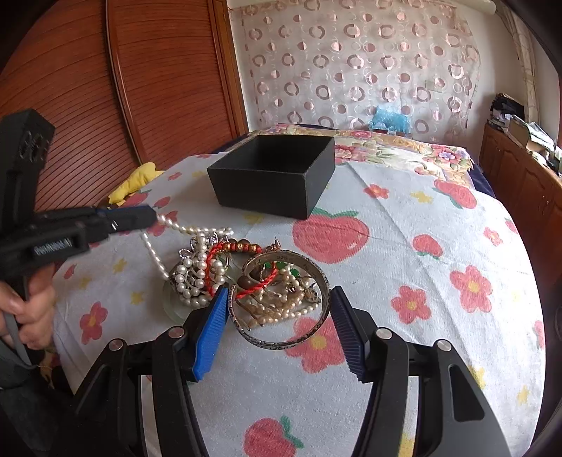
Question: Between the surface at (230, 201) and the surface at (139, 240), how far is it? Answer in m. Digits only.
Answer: 0.144

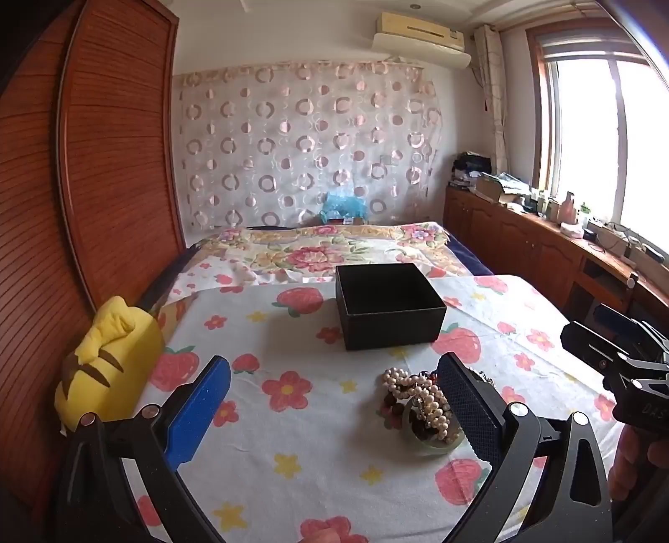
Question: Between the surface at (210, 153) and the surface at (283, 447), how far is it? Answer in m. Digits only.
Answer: 2.240

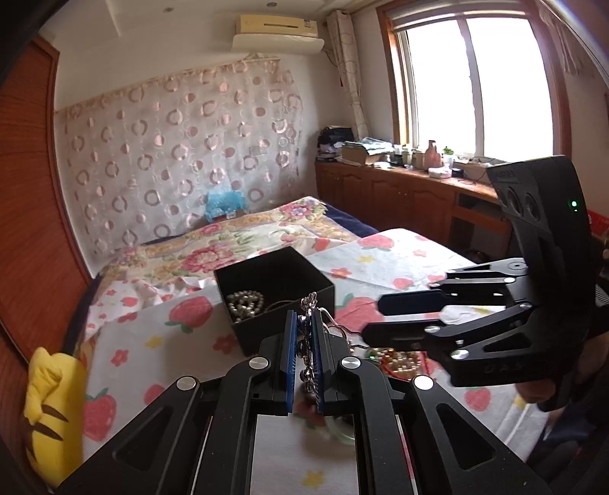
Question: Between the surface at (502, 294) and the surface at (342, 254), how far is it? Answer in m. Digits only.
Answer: 0.337

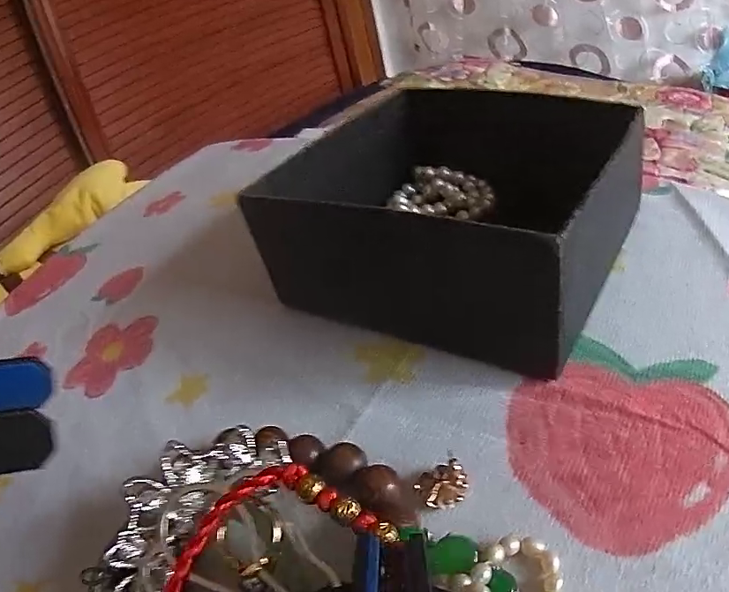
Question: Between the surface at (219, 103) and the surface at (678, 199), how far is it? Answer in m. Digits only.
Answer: 0.997

